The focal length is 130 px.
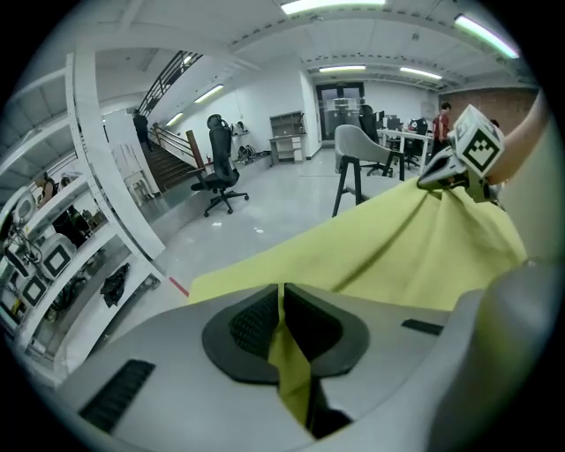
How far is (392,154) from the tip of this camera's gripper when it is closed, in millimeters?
1119

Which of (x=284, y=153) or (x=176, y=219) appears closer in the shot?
(x=176, y=219)

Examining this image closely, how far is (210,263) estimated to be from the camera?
100.0 centimetres

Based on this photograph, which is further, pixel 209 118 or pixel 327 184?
pixel 327 184

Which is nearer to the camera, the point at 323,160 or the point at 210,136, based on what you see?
the point at 210,136

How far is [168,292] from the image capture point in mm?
791

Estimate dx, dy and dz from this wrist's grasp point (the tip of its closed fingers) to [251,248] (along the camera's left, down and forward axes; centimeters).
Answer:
(24.6, 17.5, 96.5)

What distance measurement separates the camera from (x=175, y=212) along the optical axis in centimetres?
146.8

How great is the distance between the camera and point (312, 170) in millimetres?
2538

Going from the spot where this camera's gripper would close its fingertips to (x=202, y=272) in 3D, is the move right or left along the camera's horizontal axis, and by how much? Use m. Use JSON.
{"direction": "left", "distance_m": 0.624}

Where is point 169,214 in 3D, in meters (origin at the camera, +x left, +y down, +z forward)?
(1.399, -0.078, 1.407)

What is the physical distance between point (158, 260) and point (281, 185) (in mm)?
1954

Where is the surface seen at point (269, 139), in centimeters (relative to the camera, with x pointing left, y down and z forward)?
(25.4, -209.4, 305.7)

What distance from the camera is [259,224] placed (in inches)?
52.45

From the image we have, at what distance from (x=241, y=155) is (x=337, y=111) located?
4229mm

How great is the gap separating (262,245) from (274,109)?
353.2 cm

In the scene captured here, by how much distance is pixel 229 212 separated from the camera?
5.262 ft

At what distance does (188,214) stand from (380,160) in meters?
2.229

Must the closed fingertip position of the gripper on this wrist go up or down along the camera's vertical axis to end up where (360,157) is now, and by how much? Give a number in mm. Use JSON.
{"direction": "up", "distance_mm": 522}

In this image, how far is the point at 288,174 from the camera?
8.392ft

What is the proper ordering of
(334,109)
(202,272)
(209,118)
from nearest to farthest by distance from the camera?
(202,272) → (209,118) → (334,109)

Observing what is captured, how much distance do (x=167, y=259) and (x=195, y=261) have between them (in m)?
0.427

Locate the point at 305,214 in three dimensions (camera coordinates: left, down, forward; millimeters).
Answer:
(-269, -63, 1341)

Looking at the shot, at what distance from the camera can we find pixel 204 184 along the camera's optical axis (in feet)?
4.548

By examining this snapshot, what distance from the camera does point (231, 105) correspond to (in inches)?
119.23

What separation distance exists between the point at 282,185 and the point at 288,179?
0.895 ft

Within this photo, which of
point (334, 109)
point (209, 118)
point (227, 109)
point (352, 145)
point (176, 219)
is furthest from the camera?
point (334, 109)
